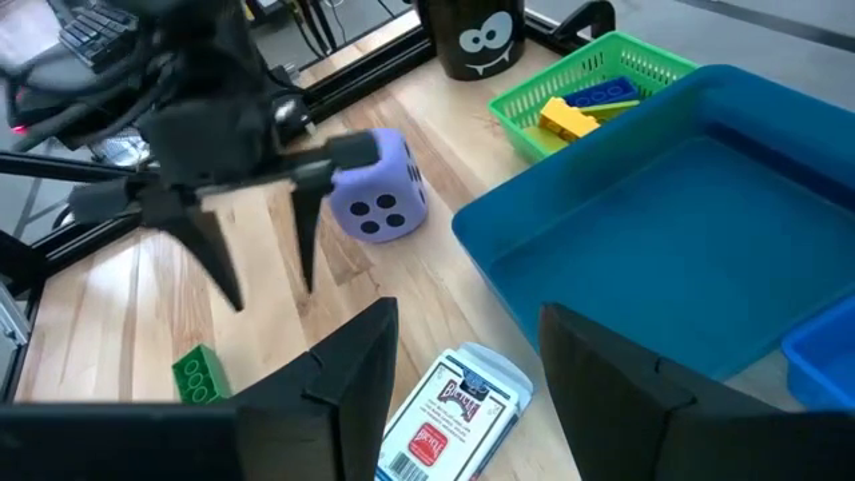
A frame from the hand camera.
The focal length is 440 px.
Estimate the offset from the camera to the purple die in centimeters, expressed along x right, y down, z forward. (-4.4, -3.5, 38.4)
